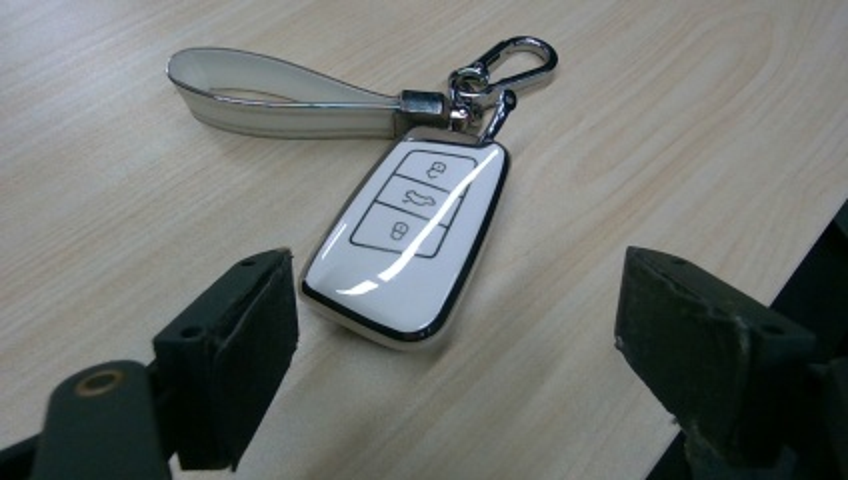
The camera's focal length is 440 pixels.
In the picture, does the path from the strap at column 239, row 75 to the keychain at column 391, row 265 go down or up? Format: JSON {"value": "down"}
From the viewpoint of the camera, is the strap at column 239, row 75 to the right or left of the keychain at column 391, row 265? Format: JSON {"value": "left"}
Relative to the strap at column 239, row 75, which way is the metal clip at column 475, row 95 in the photo: right or left? Format: JSON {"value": "right"}
